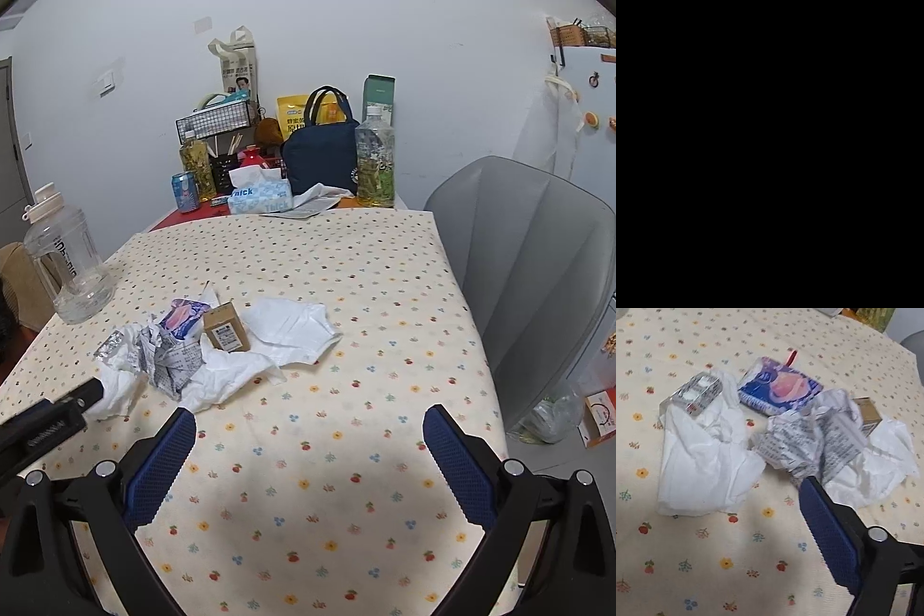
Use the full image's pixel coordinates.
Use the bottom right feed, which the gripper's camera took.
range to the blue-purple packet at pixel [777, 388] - 0.23 m
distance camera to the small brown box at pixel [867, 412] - 0.22 m
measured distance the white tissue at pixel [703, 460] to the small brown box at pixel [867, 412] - 0.14 m
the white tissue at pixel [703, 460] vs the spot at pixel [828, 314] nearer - the white tissue at pixel [703, 460]
